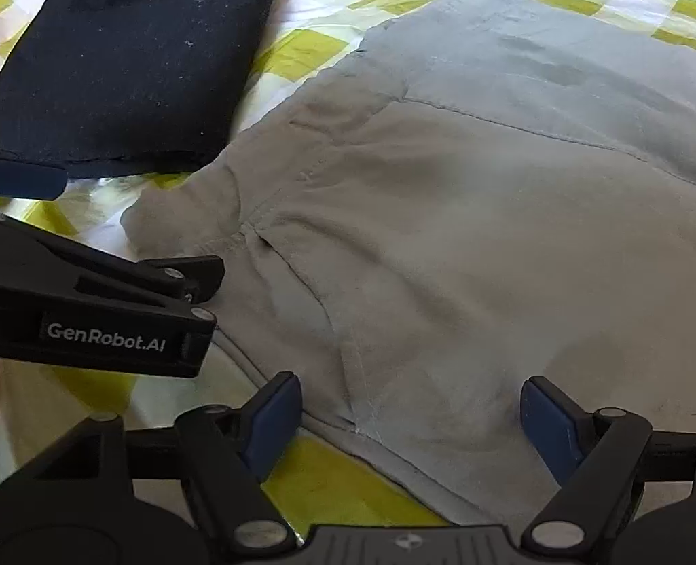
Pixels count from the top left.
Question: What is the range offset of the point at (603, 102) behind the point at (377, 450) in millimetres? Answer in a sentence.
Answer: From the camera, the point at (603, 102) is more distant than the point at (377, 450) by 81 mm.

